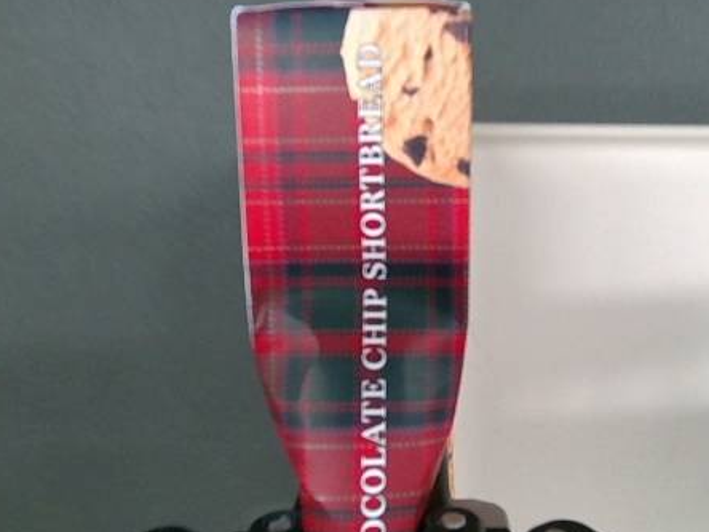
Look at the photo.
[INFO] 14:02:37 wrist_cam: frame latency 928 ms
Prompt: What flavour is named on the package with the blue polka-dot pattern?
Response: The package has a tartan plaid pattern, not blue polka dots, and its visible text names chocolate chip shortbread.

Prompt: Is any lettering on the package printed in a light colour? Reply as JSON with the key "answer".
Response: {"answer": "yes"}

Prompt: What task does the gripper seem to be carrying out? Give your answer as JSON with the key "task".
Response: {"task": "gripping or picking up a package"}

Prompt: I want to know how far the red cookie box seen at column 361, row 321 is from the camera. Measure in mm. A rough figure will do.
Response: approximately 109 mm

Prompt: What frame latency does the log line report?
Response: 928 ms

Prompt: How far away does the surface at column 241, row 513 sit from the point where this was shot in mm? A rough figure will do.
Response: approximately 279 mm

